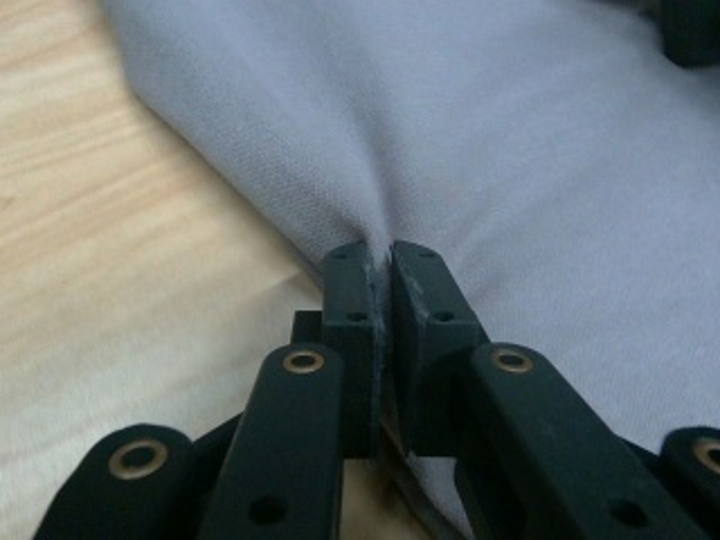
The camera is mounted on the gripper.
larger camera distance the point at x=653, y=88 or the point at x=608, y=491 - the point at x=653, y=88
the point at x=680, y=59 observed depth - 6 inches
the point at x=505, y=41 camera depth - 6 inches
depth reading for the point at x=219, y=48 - 5 inches
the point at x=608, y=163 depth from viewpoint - 5 inches
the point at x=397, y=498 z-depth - 3 inches
